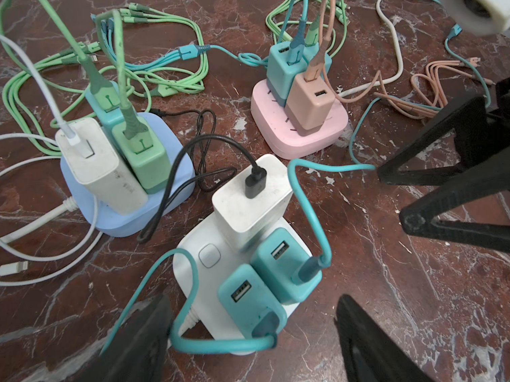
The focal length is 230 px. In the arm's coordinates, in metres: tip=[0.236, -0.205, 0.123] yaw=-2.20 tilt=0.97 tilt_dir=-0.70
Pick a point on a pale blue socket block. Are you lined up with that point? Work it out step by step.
Pale blue socket block: at (117, 225)
Spot straight below the gripper: (245, 310)
Error right in the image ≈ -0.101 m
Error up in the image ≈ 0.057 m
Image right, in the arm's axes = (cos(yaw), sin(yaw)) = (cos(-2.20), sin(-2.20)) = (-0.589, -0.808)
Image up, in the arm's axes = (-sin(yaw), cos(yaw)) = (0.808, -0.589)
Move = error right × image right + error up × image up = -0.101 × (-0.589, -0.808) + 0.057 × (0.808, -0.589) = (0.106, 0.048) m
Target = tip + move = (0.236, -0.205) + (0.106, 0.048) = (0.342, -0.157) m
Distance to move = √(0.106² + 0.048²) = 0.116 m
Lined up (within 0.02 m)? 0.116 ≥ 0.02, so no
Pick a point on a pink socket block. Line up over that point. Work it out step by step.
Pink socket block: at (290, 145)
Spot straight below the gripper: (245, 310)
Error right in the image ≈ 0.050 m
Error up in the image ≈ 0.143 m
Image right, in the arm's axes = (cos(yaw), sin(yaw)) = (cos(-2.20), sin(-2.20)) = (-0.589, -0.808)
Image up, in the arm's axes = (-sin(yaw), cos(yaw)) = (0.808, -0.589)
Move = error right × image right + error up × image up = 0.050 × (-0.589, -0.808) + 0.143 × (0.808, -0.589) = (0.086, -0.125) m
Target = tip + move = (0.236, -0.205) + (0.086, -0.125) = (0.322, -0.330) m
Distance to move = √(0.086² + (-0.125)²) = 0.152 m
Lined up to begin with (within 0.02 m)? 0.152 ≥ 0.02, so no
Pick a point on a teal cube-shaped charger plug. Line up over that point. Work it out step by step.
Teal cube-shaped charger plug: at (279, 256)
Spot straight below the gripper: (245, 310)
Error right in the image ≈ 0.021 m
Error up in the image ≈ 0.028 m
Image right, in the arm's axes = (cos(yaw), sin(yaw)) = (cos(-2.20), sin(-2.20)) = (-0.589, -0.808)
Image up, in the arm's axes = (-sin(yaw), cos(yaw)) = (0.808, -0.589)
Move = error right × image right + error up × image up = 0.021 × (-0.589, -0.808) + 0.028 × (0.808, -0.589) = (0.010, -0.033) m
Target = tip + move = (0.236, -0.205) + (0.010, -0.033) = (0.246, -0.238) m
Distance to move = √(0.010² + (-0.033)²) = 0.034 m
Lined up to begin with (within 0.02 m)? 0.034 ≥ 0.02, so no
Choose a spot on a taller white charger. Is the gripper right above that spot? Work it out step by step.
Taller white charger: at (102, 172)
Spot straight below the gripper: (245, 310)
Error right in the image ≈ -0.090 m
Error up in the image ≈ 0.069 m
Image right, in the arm's axes = (cos(yaw), sin(yaw)) = (cos(-2.20), sin(-2.20)) = (-0.589, -0.808)
Image up, in the arm's axes = (-sin(yaw), cos(yaw)) = (0.808, -0.589)
Move = error right × image right + error up × image up = -0.090 × (-0.589, -0.808) + 0.069 × (0.808, -0.589) = (0.109, 0.032) m
Target = tip + move = (0.236, -0.205) + (0.109, 0.032) = (0.345, -0.173) m
Distance to move = √(0.109² + 0.032²) = 0.114 m
Lined up (within 0.02 m)? 0.114 ≥ 0.02, so no
